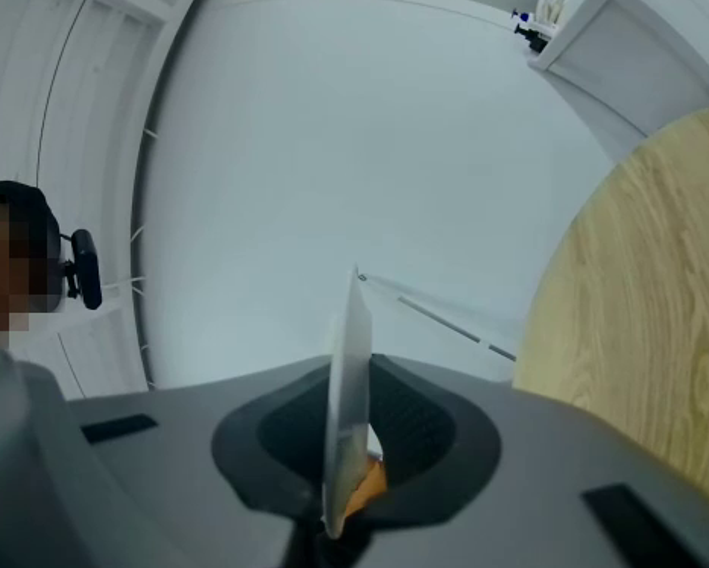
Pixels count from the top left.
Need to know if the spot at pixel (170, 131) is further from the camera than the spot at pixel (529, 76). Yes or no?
Yes
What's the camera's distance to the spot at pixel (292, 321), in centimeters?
107.9cm
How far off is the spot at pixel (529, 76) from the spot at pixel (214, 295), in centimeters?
176.4cm
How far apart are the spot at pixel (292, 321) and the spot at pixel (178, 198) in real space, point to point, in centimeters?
95.6cm
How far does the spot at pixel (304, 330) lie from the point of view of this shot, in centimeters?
107.5cm
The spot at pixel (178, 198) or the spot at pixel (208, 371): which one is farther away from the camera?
The spot at pixel (208, 371)
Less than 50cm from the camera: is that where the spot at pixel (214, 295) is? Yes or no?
No
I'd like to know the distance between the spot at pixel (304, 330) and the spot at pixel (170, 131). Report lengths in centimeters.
138.1cm
